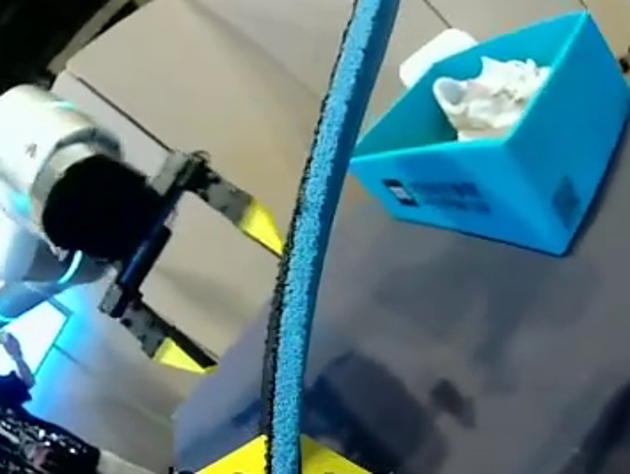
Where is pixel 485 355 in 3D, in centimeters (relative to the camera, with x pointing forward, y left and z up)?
(31.9, -16.6, -10.7)

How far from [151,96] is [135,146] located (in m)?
0.230

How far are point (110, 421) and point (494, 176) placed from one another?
7.053 feet

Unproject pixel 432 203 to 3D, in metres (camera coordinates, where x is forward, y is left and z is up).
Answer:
(0.490, -0.158, 0.049)

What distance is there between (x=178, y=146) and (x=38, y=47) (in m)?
3.681

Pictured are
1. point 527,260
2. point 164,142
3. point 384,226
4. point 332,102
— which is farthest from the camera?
point 164,142

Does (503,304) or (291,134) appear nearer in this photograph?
(503,304)

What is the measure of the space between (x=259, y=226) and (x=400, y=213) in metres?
0.431

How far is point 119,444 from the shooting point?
1.673 m

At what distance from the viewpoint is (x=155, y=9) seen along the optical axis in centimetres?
146.3

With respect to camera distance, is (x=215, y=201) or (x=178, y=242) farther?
(x=178, y=242)

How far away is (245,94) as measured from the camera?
1637mm

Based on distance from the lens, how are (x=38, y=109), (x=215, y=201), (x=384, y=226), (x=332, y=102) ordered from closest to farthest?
(x=332, y=102) → (x=215, y=201) → (x=38, y=109) → (x=384, y=226)

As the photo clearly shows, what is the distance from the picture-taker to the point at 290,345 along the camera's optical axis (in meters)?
0.073

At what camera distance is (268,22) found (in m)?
1.648

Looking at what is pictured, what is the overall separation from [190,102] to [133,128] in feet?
0.902

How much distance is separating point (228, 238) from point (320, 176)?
1548 millimetres

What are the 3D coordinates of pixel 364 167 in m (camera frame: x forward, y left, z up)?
(0.567, -0.077, 0.108)

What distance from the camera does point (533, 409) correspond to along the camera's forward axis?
24.1 centimetres

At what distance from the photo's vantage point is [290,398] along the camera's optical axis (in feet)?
0.239

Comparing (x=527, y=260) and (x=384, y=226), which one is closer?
(x=527, y=260)

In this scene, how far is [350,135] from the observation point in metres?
0.072

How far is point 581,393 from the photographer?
0.217 meters
